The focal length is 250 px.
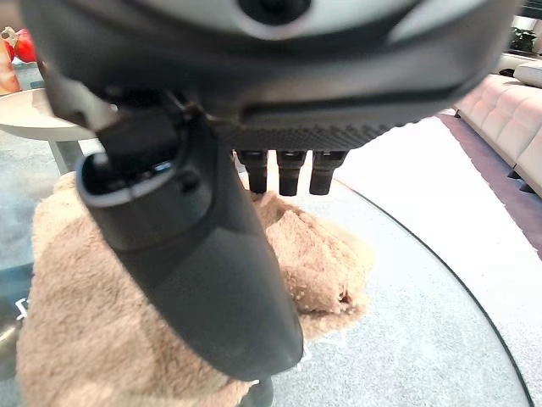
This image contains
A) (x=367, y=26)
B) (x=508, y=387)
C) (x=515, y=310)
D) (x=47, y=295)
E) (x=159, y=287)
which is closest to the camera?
(x=367, y=26)

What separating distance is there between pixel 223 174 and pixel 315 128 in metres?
0.03

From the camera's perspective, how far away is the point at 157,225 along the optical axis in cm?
5.7

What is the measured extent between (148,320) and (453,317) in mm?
723

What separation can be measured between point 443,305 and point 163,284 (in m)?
0.75

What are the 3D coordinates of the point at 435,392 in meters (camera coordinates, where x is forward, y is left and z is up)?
(0.467, -0.309, -0.333)

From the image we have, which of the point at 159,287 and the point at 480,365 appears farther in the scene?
the point at 480,365

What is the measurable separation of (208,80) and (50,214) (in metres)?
0.17

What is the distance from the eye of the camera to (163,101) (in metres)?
0.05

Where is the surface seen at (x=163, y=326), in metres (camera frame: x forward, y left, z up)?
(0.106, 0.044, -0.047)

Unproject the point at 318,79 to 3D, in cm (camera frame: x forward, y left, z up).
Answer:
(4.9, -1.0, 2.5)

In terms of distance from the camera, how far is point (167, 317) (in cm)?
7.1

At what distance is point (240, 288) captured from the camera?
71 millimetres

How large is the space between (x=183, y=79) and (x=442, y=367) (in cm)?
67.1

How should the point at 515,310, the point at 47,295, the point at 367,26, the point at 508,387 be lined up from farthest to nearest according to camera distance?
the point at 515,310 > the point at 508,387 > the point at 47,295 > the point at 367,26

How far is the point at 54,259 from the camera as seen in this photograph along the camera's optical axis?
0.14 meters

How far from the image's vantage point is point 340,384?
1.549ft

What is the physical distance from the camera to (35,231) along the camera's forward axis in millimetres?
155

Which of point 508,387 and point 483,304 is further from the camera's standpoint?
point 483,304

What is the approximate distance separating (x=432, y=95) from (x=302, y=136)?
3.1cm

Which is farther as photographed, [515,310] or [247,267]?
[515,310]

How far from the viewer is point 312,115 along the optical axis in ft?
0.18

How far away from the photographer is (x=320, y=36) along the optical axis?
0.04m
